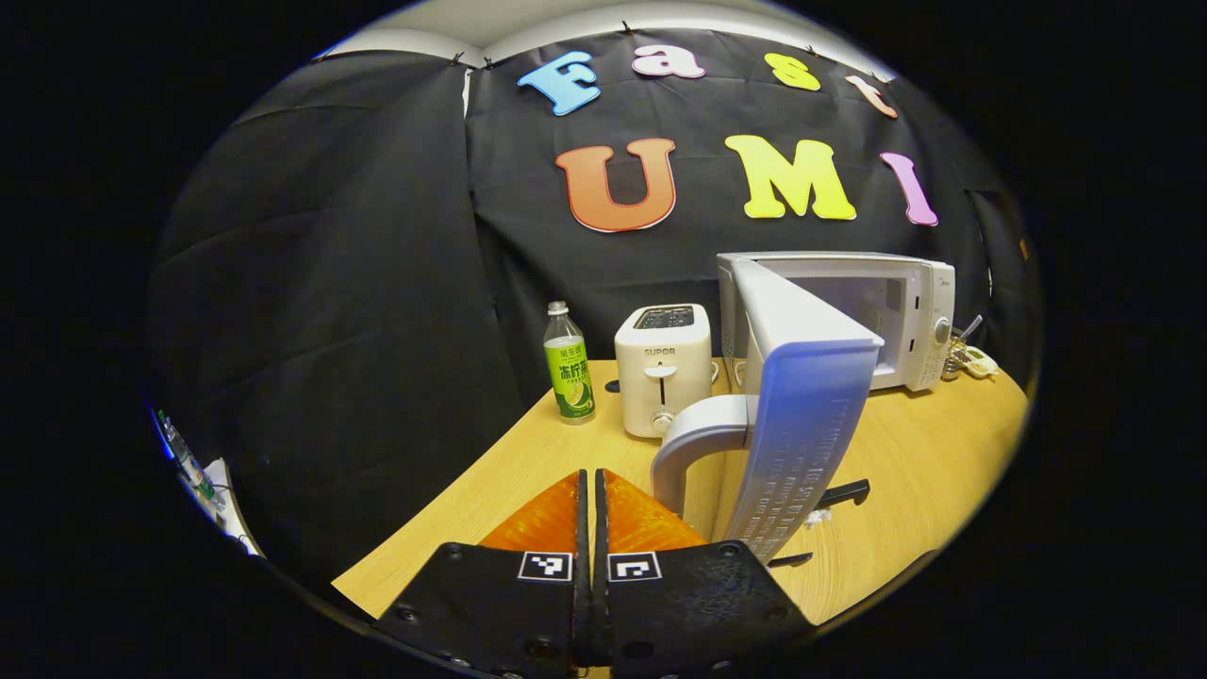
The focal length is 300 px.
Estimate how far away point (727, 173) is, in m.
0.588
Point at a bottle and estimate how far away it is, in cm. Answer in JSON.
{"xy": [563, 336], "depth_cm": 41.1}
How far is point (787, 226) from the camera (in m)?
0.595
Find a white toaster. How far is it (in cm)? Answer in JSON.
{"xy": [664, 338], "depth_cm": 33.7}
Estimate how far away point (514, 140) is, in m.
0.607
